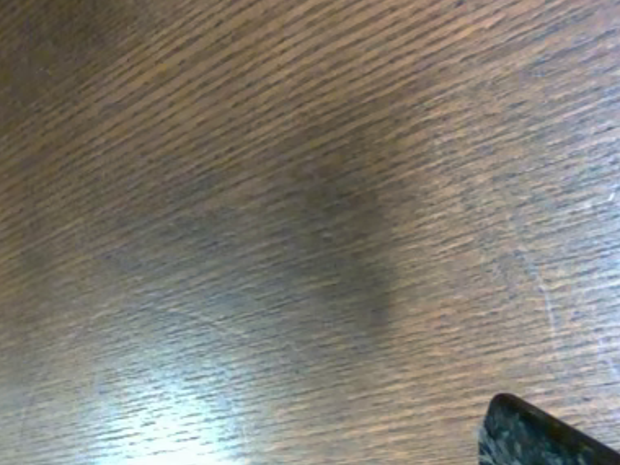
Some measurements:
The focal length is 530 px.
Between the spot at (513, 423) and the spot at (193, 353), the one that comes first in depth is the spot at (513, 423).
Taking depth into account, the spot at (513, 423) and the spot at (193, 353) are eighty-six millimetres apart.
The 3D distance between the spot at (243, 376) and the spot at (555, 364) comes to seventy-six millimetres.
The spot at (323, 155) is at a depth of one hundred twenty-three millimetres.
